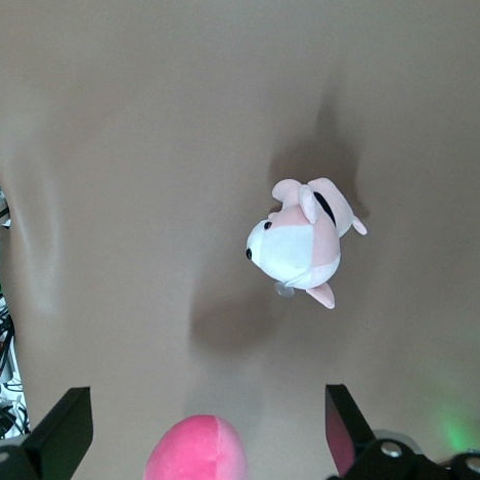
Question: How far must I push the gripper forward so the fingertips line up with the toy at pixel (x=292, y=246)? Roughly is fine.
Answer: About 12 inches along the axis.

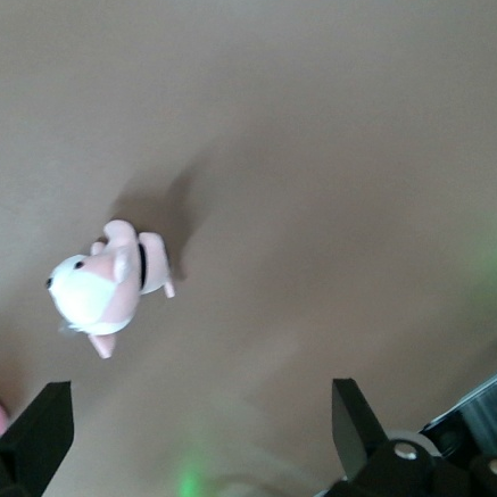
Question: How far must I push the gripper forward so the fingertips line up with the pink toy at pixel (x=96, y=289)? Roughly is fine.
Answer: About 15 inches along the axis.

